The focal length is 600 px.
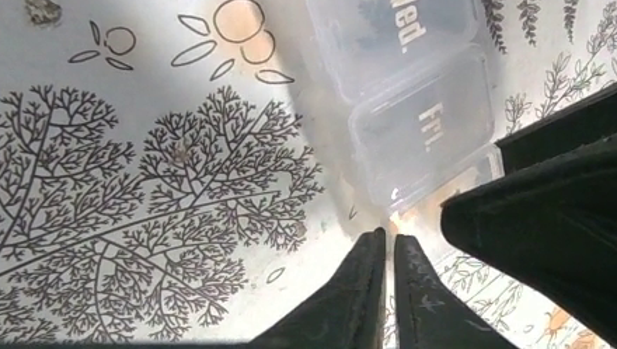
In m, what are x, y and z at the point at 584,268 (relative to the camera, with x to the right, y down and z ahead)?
(0.061, 0.021, 0.126)

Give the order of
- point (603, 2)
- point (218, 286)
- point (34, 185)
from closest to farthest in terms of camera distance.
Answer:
point (34, 185) → point (218, 286) → point (603, 2)

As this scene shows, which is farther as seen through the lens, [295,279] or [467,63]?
[295,279]

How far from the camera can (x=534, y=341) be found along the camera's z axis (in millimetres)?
246

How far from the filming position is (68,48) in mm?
119

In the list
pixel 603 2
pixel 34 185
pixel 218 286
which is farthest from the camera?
pixel 603 2

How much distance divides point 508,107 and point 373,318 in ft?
0.376

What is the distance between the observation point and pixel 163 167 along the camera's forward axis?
137 mm

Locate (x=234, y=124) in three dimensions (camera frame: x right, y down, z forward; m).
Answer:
(-0.016, -0.012, 0.141)

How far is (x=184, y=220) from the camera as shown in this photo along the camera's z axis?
14.4 cm

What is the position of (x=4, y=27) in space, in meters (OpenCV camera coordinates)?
(-0.052, -0.026, 0.113)

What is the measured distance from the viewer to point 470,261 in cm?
20.3

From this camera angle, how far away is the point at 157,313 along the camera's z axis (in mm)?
150

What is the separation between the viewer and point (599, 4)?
18.6 cm

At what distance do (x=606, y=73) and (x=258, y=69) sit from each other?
0.133 meters

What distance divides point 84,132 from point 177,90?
0.020 m

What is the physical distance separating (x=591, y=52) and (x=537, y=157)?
0.062 metres

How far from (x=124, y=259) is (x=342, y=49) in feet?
0.220

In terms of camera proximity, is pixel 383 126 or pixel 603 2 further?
pixel 603 2

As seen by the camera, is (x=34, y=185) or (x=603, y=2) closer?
(x=34, y=185)

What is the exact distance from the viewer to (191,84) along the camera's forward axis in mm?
133

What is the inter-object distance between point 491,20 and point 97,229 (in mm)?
115

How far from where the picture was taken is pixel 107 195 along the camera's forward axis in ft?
0.437
